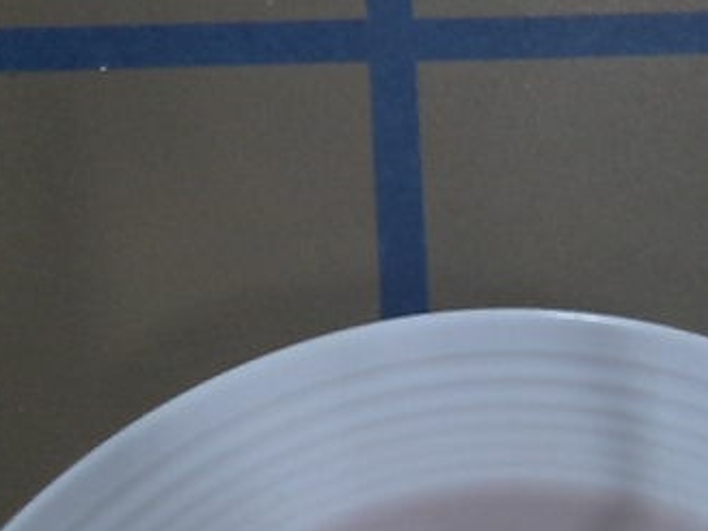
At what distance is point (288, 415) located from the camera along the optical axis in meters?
0.164

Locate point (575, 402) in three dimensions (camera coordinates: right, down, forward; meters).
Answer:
(0.037, 0.023, 0.164)

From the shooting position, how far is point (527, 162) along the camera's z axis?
209 millimetres

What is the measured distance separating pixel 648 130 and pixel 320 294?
0.077m

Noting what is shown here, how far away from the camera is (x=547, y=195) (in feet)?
0.680

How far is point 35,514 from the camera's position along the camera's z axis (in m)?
0.159

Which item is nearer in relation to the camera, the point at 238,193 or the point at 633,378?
the point at 633,378

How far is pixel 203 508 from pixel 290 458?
16mm

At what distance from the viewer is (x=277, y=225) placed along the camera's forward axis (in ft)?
0.678

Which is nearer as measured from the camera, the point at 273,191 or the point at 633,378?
the point at 633,378

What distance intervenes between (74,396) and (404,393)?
71mm

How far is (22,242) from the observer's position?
0.206m

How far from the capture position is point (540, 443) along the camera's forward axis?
16.5 centimetres

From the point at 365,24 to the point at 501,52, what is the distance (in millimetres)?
29

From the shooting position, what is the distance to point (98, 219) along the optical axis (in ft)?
0.680

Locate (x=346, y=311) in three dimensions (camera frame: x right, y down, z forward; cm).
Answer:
(-0.1, 0.9, 20.1)

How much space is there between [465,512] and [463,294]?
51 mm

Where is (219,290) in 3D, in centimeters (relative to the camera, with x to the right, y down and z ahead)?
(-2.7, 0.5, 20.3)

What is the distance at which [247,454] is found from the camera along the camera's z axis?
0.163m

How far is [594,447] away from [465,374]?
0.083 ft
